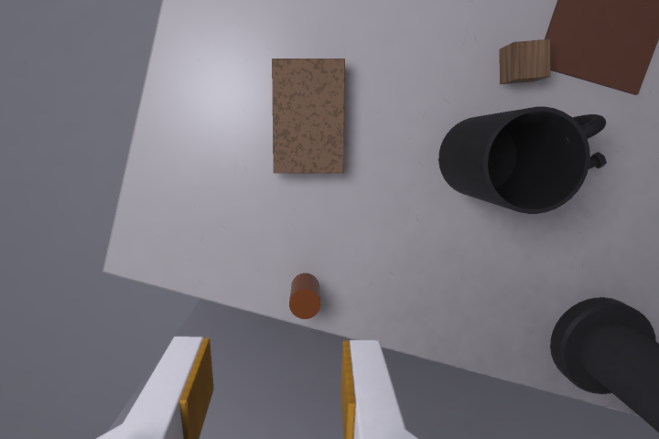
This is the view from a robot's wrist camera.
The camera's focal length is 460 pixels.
Input: What's the gripper-frame vertical offset between the gripper's line and the tile at (606, 39)? A rough figure will do.
Output: The vertical component of the tile at (606, 39)'s offset from the gripper axis, in the wrist image, is 8 cm up.
Input: how far do I still have to push forward to be even with the mug
A rough figure will do.
Output: Along the tool axis, the mug sits beyond the tool tip by 30 cm.
Input: Move the jaws to point at the block at (524, 61): how far each way? A rough figure will do.
Output: The planar move that aligns the end effector with the block at (524, 61) is 18 cm to the right and 7 cm up.
Input: How far is the box at (308, 115) from the fingertips, broken down into sideways, up-down and forward-back? A rough figure will do.
Output: The arm brings its fingertips to the box at (308, 115) by translating the gripper 0 cm to the right, 2 cm up and 28 cm forward.
Input: Fingertips to the cylinder: how far? A rough figure will do.
Output: Straight-line range from the fingertips to the cylinder: 26 cm.
Input: Say whether the mug is left of the gripper. Return a boolean.
Output: False
Input: What's the hand-relative offset to the point at (384, 113)? A rough figure will do.
Output: In the tool frame, the point at (384, 113) is offset from the fingertips by 7 cm to the right, 2 cm up and 31 cm forward.
